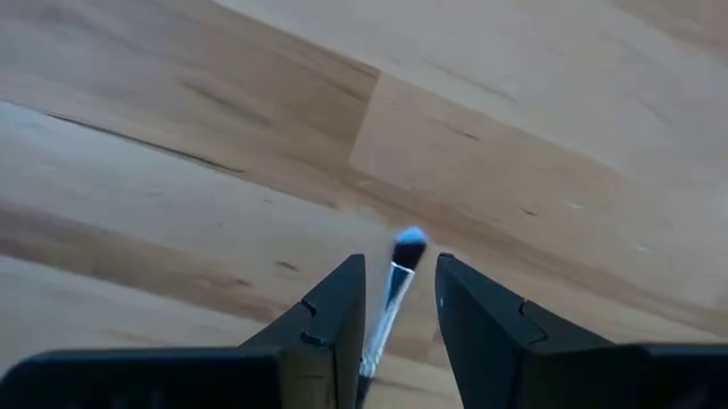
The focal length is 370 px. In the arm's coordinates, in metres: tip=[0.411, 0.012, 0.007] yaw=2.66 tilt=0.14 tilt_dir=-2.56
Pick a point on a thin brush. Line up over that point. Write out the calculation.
Thin brush: pixel (393, 290)
Spot straight below the gripper: (400, 248)
Gap right in the image ≈ -0.002 m
Gap up in the image ≈ -0.016 m
Image right, in the arm's axes = (cos(yaw), sin(yaw)) = (cos(2.66), sin(2.66)) = (-0.886, 0.463)
Image up, in the arm's axes = (-sin(yaw), cos(yaw)) = (-0.463, -0.886)
Move = gap right × image right + gap up × image up = -0.002 × (-0.886, 0.463) + (-0.016) × (-0.463, -0.886) = (0.009, 0.013) m
New position = tip + move = (0.411, 0.012) + (0.009, 0.013) = (0.420, 0.025) m
Length of the move = √(0.009² + 0.013²) = 0.016 m
Already lined up (within 0.02 m)? 0.016 < 0.02, so yes
